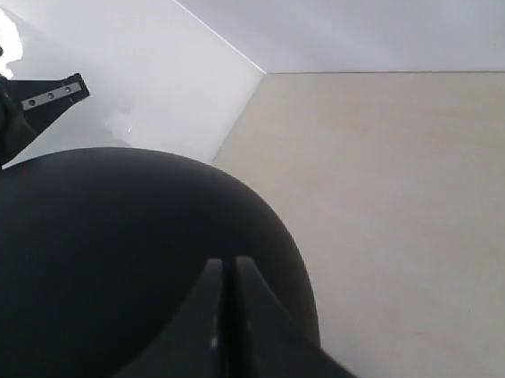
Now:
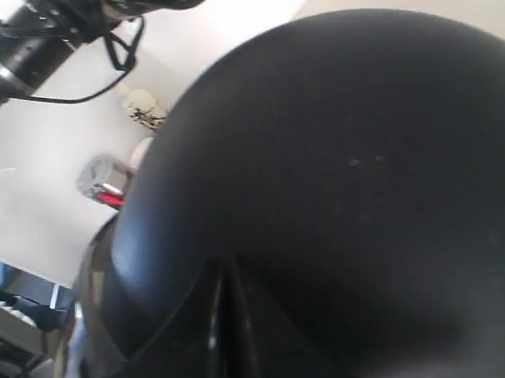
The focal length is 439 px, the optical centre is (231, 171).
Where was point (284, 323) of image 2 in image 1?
on the gripper
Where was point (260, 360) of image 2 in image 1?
on the gripper
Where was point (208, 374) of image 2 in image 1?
on the gripper
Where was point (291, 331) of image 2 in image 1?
on the gripper
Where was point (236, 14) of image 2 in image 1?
[190, 119]
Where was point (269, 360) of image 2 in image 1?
on the gripper
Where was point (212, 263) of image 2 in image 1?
on the gripper
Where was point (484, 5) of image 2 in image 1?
[396, 82]
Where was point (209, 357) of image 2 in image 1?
on the gripper
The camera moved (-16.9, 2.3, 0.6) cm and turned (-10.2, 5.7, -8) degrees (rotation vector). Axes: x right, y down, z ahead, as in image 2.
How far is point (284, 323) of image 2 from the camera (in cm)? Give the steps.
Match in image 1: it moves with the camera, so can't triangulate
Depth ≈ 8.4 cm
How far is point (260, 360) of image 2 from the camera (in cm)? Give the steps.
Match in image 1: it moves with the camera, so can't triangulate
Depth ≈ 7.1 cm
